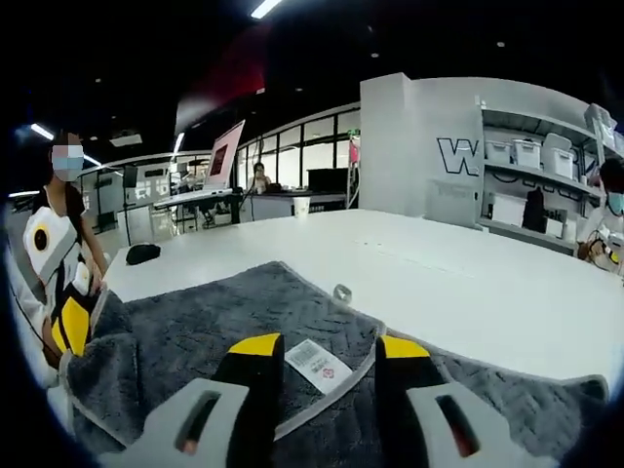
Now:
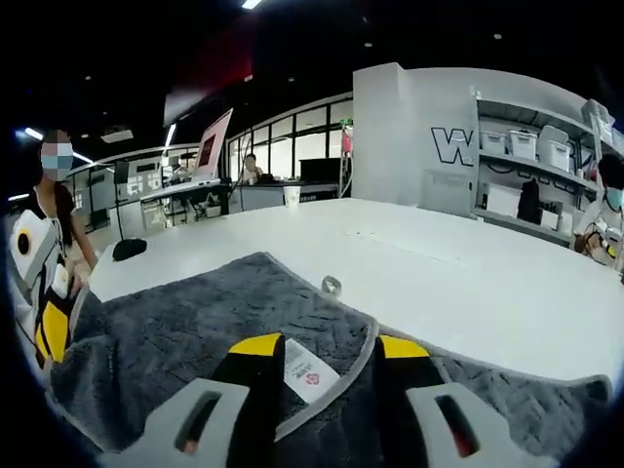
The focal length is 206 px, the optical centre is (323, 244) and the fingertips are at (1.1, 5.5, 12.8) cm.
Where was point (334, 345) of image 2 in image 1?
[347, 345]
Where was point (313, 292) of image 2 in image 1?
[326, 299]
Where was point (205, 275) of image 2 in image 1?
[222, 281]
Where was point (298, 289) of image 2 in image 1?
[312, 295]
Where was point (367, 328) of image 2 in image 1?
[375, 330]
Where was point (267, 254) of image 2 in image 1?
[282, 264]
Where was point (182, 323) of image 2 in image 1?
[204, 326]
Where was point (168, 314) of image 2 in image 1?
[189, 317]
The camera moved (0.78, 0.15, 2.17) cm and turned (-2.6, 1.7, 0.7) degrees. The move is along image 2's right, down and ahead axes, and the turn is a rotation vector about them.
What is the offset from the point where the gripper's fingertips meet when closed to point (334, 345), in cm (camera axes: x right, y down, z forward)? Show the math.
In image 1: (347, 345)
Lens distortion: small
With the camera's turn undone = (347, 345) rotated by (2.6, -1.7, -0.7) degrees = (342, 333)
Disparity in y = 333 − 345 = -12 px
Pixels from centre = 333 − 244 = 89 px
Depth = (focal length × move down − pixels from centre × move ahead) / disparity = (206 × 0.15 − 89 × 2.17) / (-12) = (30.9 − 193.13) / (-12) = -162.23 / (-12) = 13.5 cm
Right of the camera ≈ 0.8 cm
Down from the camera ≈ 7.3 cm
Offset = (right, down, depth) − fingertips = (0.8, 7.3, 13.5) − (1.1, 5.5, 12.8) = (-0.3, 1.8, 0.7) cm
Is that point where the fingertips would close? maybe
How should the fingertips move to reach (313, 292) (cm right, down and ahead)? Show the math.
In image 1: (326, 299)
Lens distortion: small
With the camera's turn undone = (326, 299) rotated by (2.6, -1.7, -0.7) degrees = (320, 289)
Disparity in x = 320 − 313 = 7 px, too small to triangulate
Depth ≈ 21.9 cm
Right of the camera ≈ -1.1 cm
Down from the camera ≈ 5.3 cm
Offset = (right, down, depth) − fingertips = (-1.1, 5.3, 21.9) − (1.1, 5.5, 12.8) = (-2.2, -0.2, 9.1) cm
Is that point where the fingertips would close? no
